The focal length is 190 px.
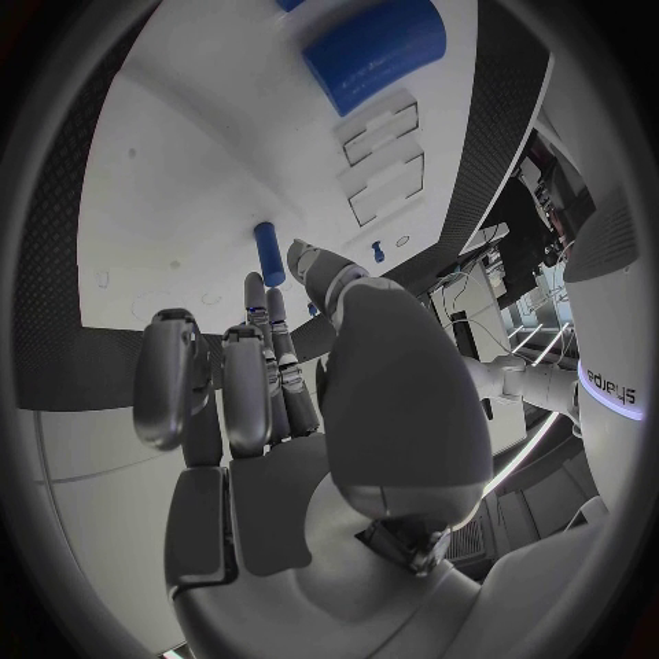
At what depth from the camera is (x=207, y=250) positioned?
0.133 meters

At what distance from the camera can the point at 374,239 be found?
22.0cm

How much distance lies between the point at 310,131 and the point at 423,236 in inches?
9.77

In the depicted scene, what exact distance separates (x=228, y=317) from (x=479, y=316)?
1.576 meters

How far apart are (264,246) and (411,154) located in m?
0.124

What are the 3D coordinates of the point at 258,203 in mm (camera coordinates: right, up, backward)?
(-49, 74, -121)

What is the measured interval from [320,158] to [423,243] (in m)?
0.254

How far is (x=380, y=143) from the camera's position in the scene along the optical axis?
0.323ft

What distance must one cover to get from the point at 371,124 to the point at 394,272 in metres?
0.310

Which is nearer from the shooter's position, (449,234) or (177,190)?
(177,190)

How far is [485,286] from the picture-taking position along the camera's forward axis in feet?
3.526

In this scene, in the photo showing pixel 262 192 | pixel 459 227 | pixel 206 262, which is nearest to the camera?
pixel 262 192

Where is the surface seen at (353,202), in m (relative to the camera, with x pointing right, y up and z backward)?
(0.022, 0.079, -0.133)

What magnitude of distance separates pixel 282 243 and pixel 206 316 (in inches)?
5.58

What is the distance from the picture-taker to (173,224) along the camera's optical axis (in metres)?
0.096

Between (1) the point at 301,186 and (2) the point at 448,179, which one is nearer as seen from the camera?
(1) the point at 301,186

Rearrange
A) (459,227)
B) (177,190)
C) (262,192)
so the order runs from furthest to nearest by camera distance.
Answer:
(459,227) > (262,192) > (177,190)

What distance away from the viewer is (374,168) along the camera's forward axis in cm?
11.3

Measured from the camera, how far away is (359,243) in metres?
0.217

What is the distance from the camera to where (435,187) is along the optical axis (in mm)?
167

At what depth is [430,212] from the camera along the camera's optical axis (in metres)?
0.209

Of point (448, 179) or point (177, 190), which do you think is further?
point (448, 179)

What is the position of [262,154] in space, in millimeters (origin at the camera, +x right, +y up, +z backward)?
(-38, 85, -90)
